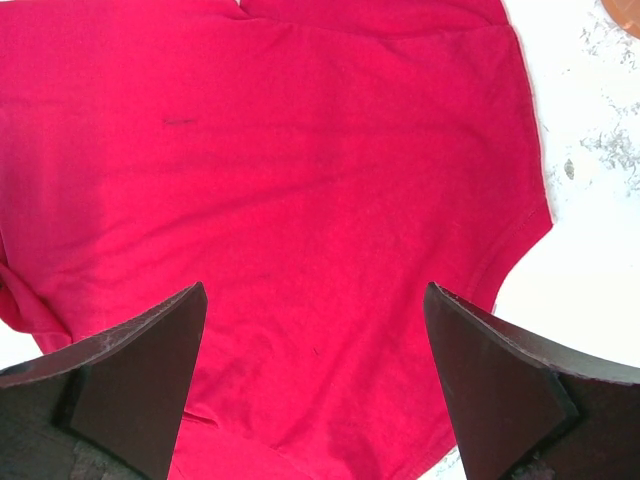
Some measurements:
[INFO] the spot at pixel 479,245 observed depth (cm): 28
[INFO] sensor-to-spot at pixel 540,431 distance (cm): 7
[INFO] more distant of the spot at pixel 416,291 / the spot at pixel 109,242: spot at pixel 109,242
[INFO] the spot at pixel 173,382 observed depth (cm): 12
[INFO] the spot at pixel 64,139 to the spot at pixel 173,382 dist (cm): 42
